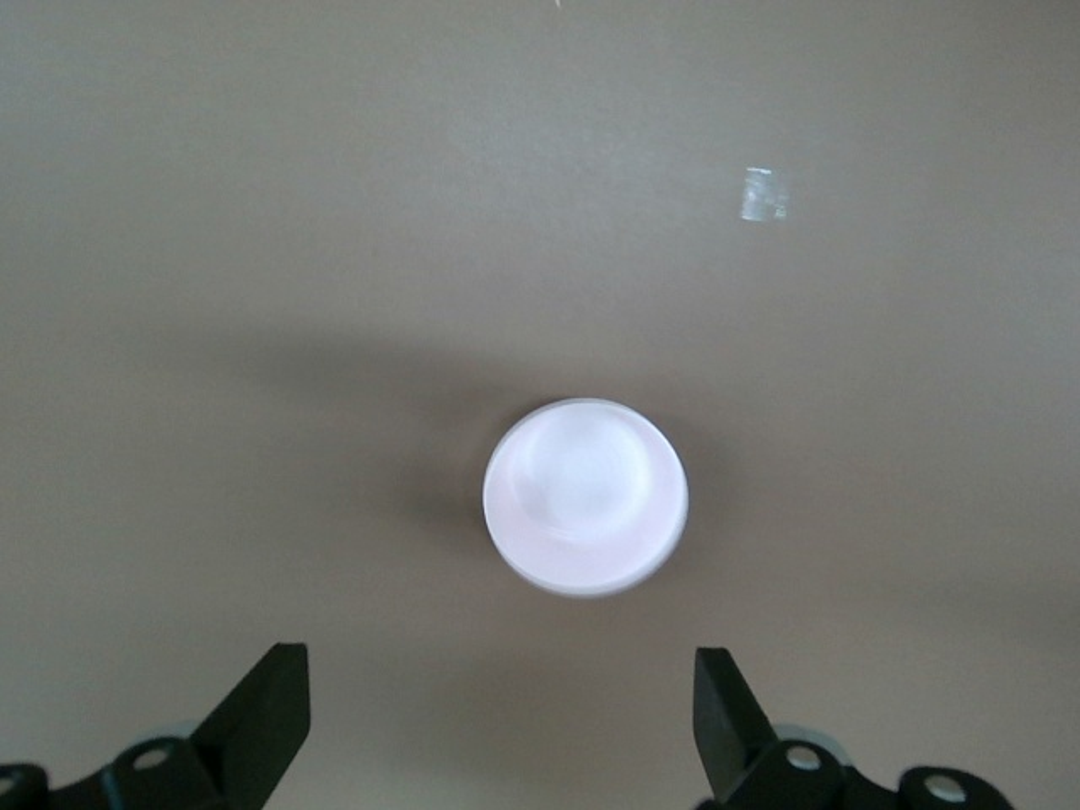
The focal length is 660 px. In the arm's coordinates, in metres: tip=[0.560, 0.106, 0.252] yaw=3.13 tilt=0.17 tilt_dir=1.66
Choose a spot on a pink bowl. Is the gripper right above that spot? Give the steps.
Pink bowl: pixel (584, 496)
Where the gripper would land: (520, 405)
Gap right in the picture: about 0.040 m
Gap up in the picture: about -0.061 m
Picture right, in the arm's axes = (cos(yaw), sin(yaw)) = (cos(3.13), sin(3.13)) = (-1.000, 0.012)
Picture up, in the arm's axes = (-sin(yaw), cos(yaw)) = (-0.012, -1.000)
Move = gap right * picture right + gap up * picture up = 0.040 * (-1.000, 0.012) + (-0.061) * (-0.012, -1.000) = (-0.039, 0.061) m
Target = tip + move = (0.560, 0.106) + (-0.039, 0.061) = (0.521, 0.167) m
Length of the move = sqrt((-0.039)^2 + 0.061^2) = 0.072 m
Lined up (within 0.02 m)? 0.072 >= 0.02, so no
